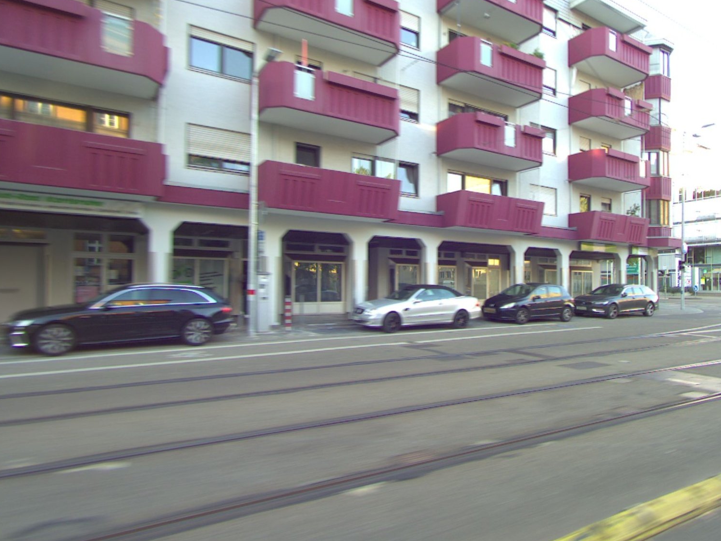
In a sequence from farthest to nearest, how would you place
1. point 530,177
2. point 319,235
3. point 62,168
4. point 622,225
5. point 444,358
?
point 622,225 > point 530,177 > point 319,235 > point 62,168 > point 444,358

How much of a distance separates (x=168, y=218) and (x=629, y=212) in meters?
22.5

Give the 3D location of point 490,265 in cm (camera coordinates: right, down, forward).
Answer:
(709, -25, 2541)

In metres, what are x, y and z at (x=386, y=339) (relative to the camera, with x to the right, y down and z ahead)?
(0.69, 1.68, 12.04)

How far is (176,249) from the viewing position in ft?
57.2

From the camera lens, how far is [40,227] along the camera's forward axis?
615 inches

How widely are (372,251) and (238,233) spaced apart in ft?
20.6

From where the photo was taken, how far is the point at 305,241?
791 inches

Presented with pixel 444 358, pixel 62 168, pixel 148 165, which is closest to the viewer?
pixel 444 358

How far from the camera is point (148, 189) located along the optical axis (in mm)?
12316

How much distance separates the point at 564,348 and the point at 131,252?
46.8 feet

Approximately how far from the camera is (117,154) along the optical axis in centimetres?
1185

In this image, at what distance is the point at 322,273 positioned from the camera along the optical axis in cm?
2011

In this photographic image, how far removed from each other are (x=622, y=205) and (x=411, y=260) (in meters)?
12.5

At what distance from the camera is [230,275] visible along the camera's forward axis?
1851 cm

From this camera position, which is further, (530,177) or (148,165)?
(530,177)

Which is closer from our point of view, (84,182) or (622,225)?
(84,182)

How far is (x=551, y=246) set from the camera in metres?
22.3

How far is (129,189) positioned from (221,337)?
4.22 m

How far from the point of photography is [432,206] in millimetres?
18403

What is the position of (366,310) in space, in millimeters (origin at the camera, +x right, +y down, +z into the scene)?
(205, 1196, 14760)

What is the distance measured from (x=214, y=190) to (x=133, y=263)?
5.16m

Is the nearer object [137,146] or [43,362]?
[43,362]
